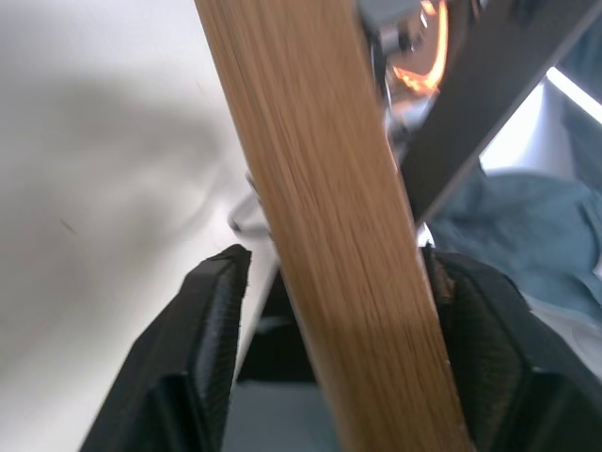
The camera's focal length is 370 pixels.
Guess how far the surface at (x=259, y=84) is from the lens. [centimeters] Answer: 9 centimeters.
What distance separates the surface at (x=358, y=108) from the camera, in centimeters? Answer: 8 centimeters.
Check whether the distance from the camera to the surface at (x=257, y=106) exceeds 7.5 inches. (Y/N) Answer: N.
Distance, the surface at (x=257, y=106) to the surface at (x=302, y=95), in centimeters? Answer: 1 centimeter.
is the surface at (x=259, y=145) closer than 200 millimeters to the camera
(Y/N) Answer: Y.
